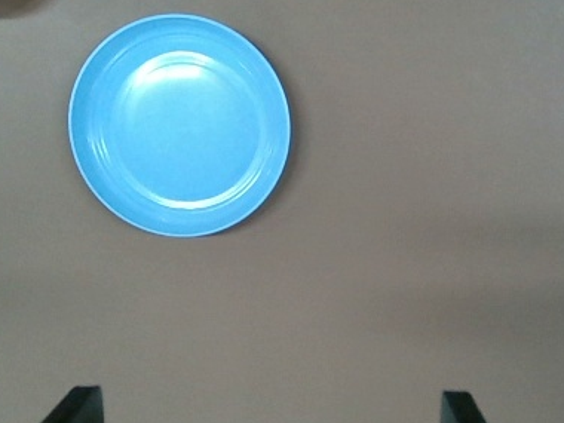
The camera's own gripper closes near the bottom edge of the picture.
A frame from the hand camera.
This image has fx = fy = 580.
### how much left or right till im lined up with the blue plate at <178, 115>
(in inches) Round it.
left by 4 inches

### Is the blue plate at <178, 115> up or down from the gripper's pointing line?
up

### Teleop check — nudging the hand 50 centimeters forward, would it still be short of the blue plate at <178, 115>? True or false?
false

